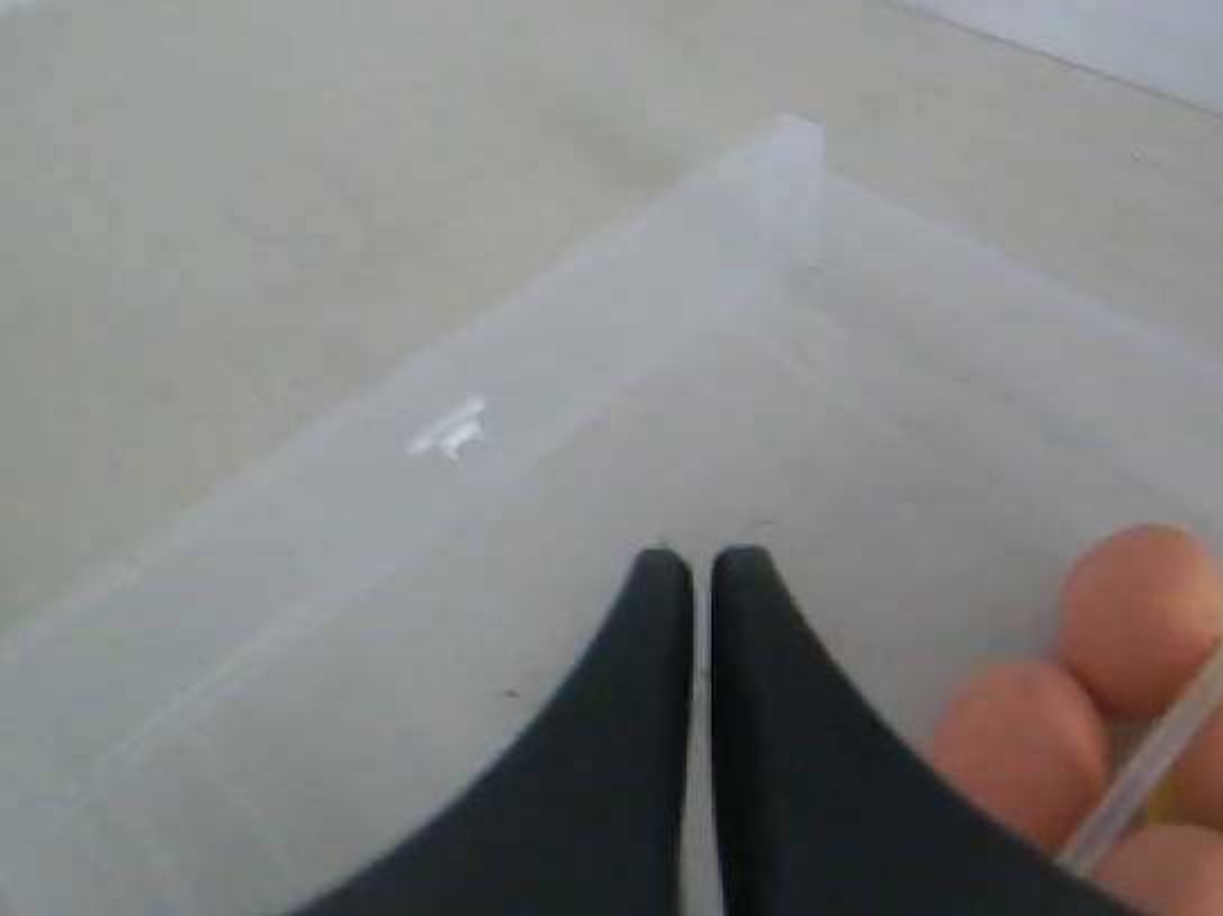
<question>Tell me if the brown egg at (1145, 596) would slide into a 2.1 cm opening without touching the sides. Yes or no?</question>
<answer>No.</answer>
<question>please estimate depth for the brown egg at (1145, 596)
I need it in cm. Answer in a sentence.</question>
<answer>That's 29.1 cm.</answer>
